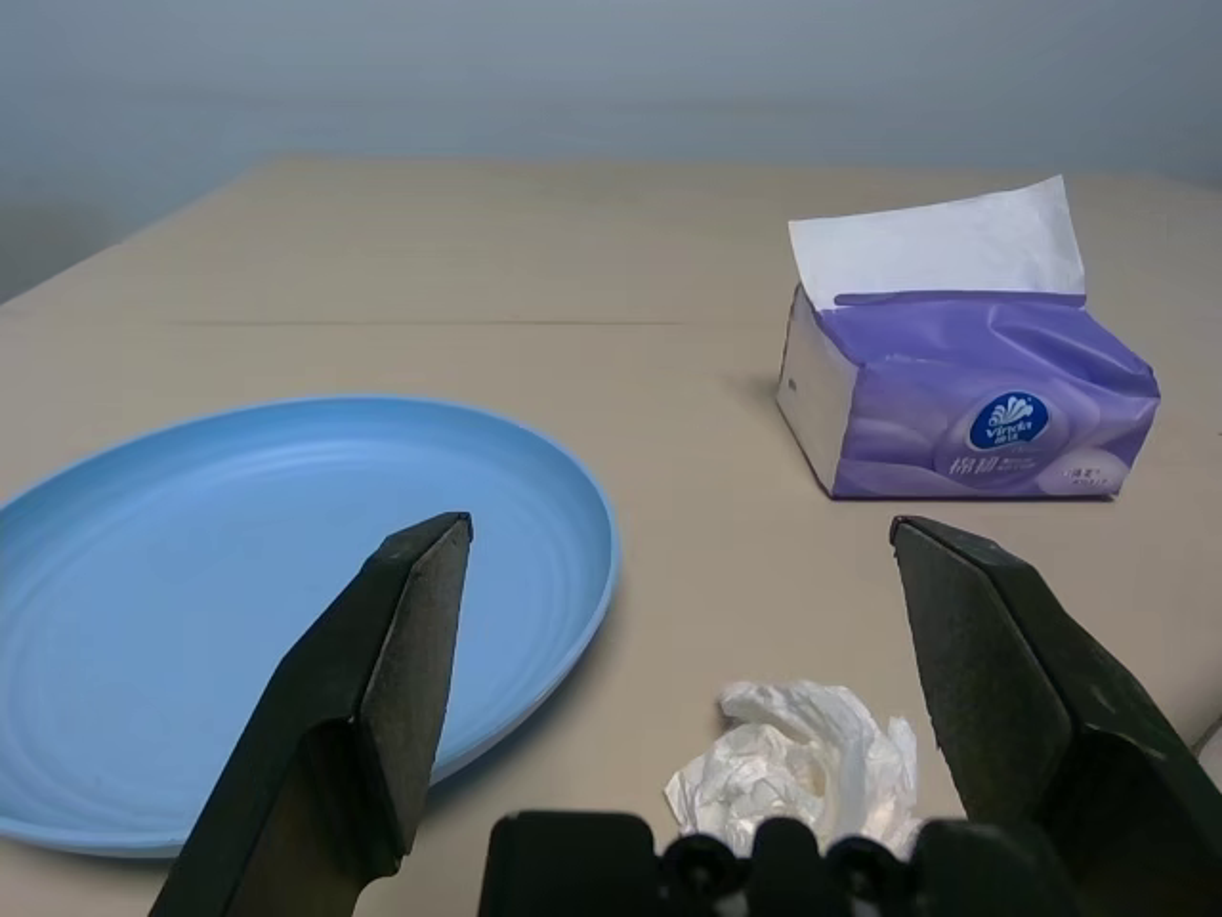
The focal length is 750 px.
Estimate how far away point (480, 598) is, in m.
0.226
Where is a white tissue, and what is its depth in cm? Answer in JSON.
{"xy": [804, 755], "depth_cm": 18.3}
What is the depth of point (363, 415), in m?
0.295
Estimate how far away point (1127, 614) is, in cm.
23.8
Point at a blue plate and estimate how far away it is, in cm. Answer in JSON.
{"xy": [172, 562], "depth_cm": 23.5}
